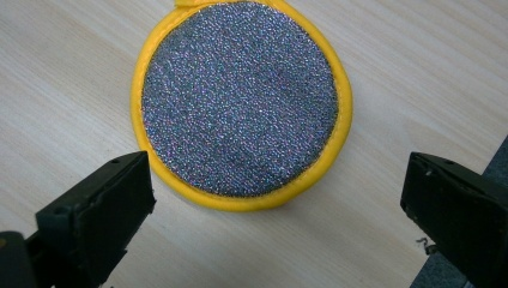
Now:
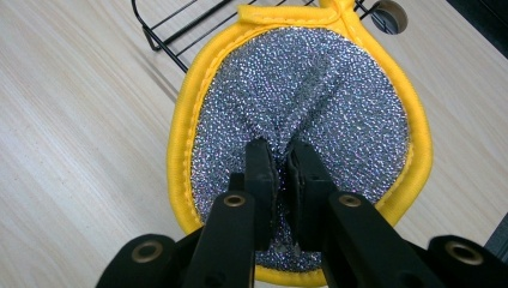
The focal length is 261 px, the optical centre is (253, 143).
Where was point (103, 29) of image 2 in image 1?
out of view
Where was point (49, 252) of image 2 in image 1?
out of view
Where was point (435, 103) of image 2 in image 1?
out of view
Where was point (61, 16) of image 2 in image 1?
out of view
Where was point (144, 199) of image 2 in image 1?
[51, 46]
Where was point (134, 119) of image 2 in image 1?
out of view
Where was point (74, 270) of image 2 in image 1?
out of view
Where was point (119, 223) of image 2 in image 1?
[26, 83]
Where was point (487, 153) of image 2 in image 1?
out of view
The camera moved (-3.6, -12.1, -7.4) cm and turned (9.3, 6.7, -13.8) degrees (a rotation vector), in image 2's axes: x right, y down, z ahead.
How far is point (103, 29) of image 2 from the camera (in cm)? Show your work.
Same point in image 1: out of view, so can't triangulate
Depth by eye ~ 26.8 cm
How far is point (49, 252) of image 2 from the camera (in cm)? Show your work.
Same point in image 1: out of view, so can't triangulate
Depth by eye ~ 22.1 cm
